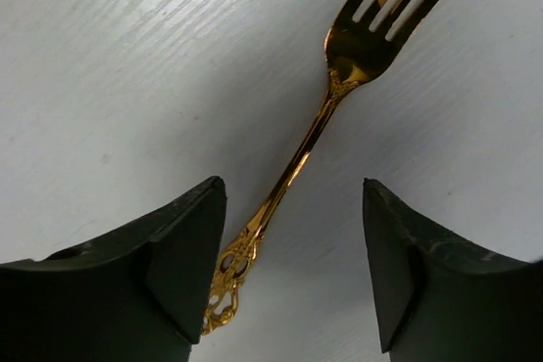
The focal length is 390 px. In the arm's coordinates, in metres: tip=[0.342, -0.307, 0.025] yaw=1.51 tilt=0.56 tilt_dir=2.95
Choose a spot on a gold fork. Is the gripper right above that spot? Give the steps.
Gold fork: at (360, 50)
Going straight down, the gripper lands at: (291, 175)
Offset right in the picture ≈ 0.027 m
Offset up in the picture ≈ 0.051 m
Picture right, in the arm's axes = (cos(yaw), sin(yaw)) = (cos(1.51), sin(1.51)) = (0.061, 0.998)
Picture up, in the arm's axes = (-sin(yaw), cos(yaw)) = (-0.998, 0.061)
Move = offset right × picture right + offset up × picture up = 0.027 × (0.061, 0.998) + 0.051 × (-0.998, 0.061) = (-0.049, 0.030) m
Target = tip + move = (0.342, -0.307) + (-0.049, 0.030) = (0.293, -0.277) m
Length of the move = √((-0.049)² + 0.030²) = 0.057 m
Lined up (within 0.02 m)? 0.057 ≥ 0.02, so no
